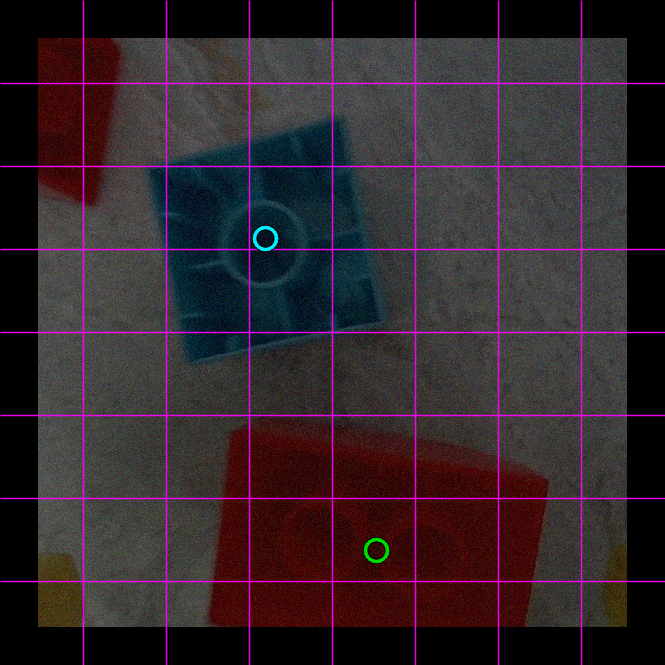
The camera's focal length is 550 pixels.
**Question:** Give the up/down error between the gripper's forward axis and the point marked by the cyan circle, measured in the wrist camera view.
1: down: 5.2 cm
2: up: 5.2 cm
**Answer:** 2: up: 5.2 cm

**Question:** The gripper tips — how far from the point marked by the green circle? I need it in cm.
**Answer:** 1.1 cm

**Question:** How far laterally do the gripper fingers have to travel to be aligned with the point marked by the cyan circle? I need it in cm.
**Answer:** Left: 1.3 cm

